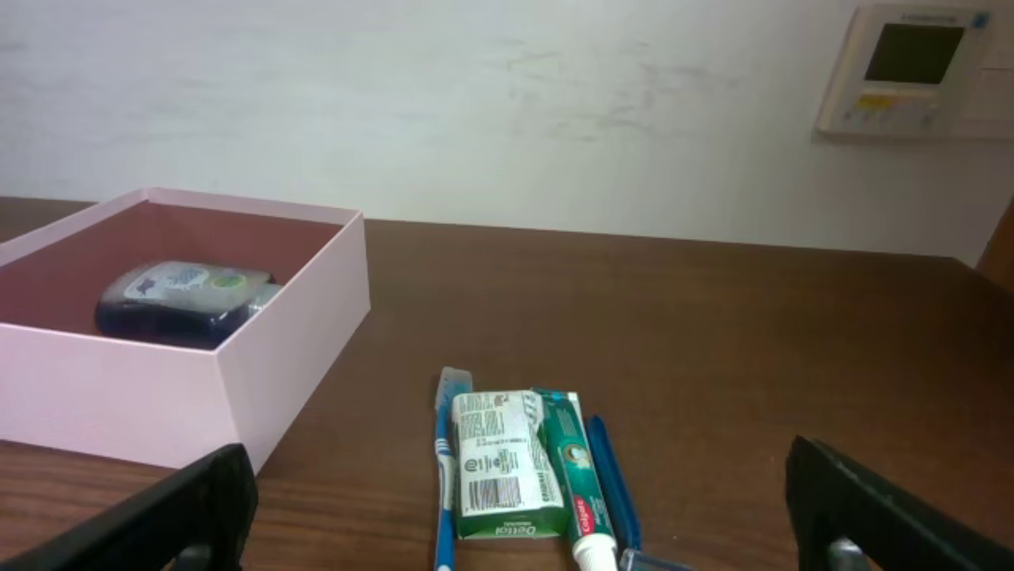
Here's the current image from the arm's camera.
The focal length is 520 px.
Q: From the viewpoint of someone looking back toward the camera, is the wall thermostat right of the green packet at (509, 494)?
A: no
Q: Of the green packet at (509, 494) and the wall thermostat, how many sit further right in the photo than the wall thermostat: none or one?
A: none
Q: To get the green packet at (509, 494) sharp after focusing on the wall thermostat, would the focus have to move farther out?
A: no
